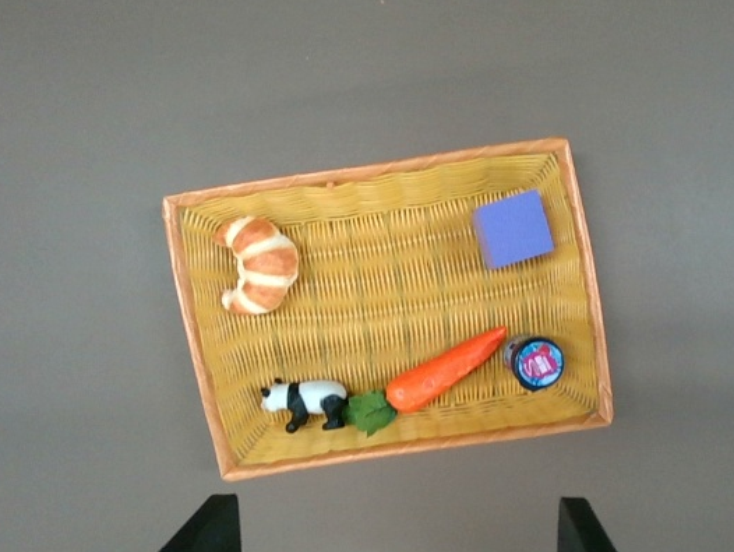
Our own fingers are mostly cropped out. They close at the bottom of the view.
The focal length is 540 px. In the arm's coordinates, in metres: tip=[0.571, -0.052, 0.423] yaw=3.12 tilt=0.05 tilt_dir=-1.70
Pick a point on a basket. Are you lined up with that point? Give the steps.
Basket: pixel (395, 287)
Going straight down, the gripper lands at: (421, 370)
Error right in the image ≈ -0.027 m
Error up in the image ≈ 0.086 m
Image right, in the arm's axes = (cos(yaw), sin(yaw)) = (cos(3.12), sin(3.12)) = (-1.000, 0.022)
Image up, in the arm's axes = (-sin(yaw), cos(yaw)) = (-0.022, -1.000)
Move = error right * image right + error up * image up = -0.027 * (-1.000, 0.022) + 0.086 * (-0.022, -1.000) = (0.025, -0.087) m
Target = tip + move = (0.571, -0.052) + (0.025, -0.087) = (0.596, -0.139) m
Length of the move = sqrt(0.025^2 + (-0.087)^2) = 0.091 m
Lined up (within 0.02 m)? 0.091 >= 0.02, so no
